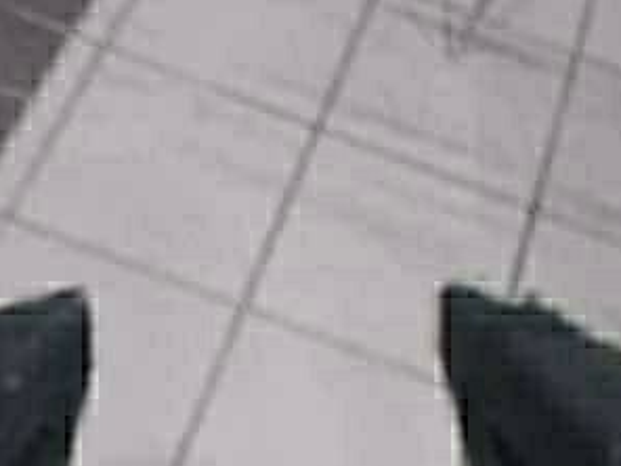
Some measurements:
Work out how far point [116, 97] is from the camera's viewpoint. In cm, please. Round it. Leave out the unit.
161

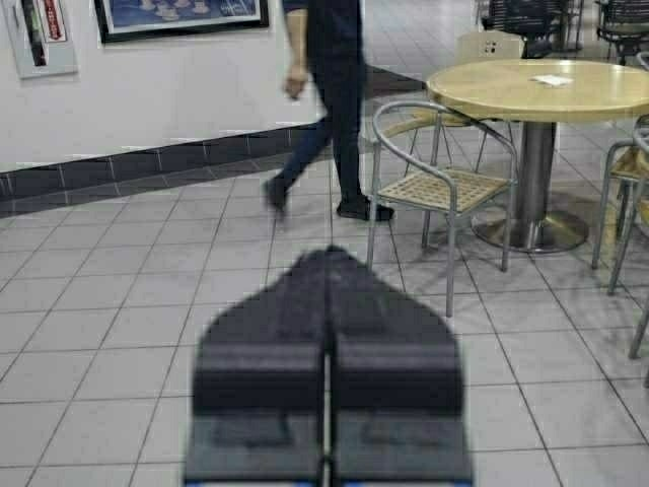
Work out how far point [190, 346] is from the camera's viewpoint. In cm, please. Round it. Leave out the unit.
217

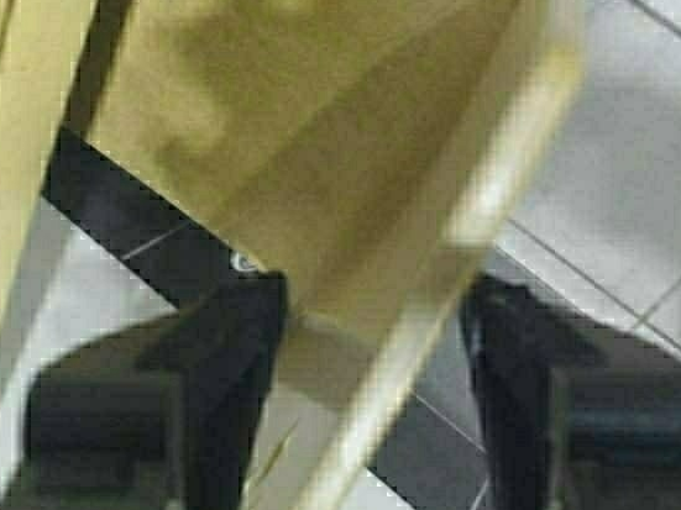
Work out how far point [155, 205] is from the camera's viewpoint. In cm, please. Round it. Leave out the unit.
110

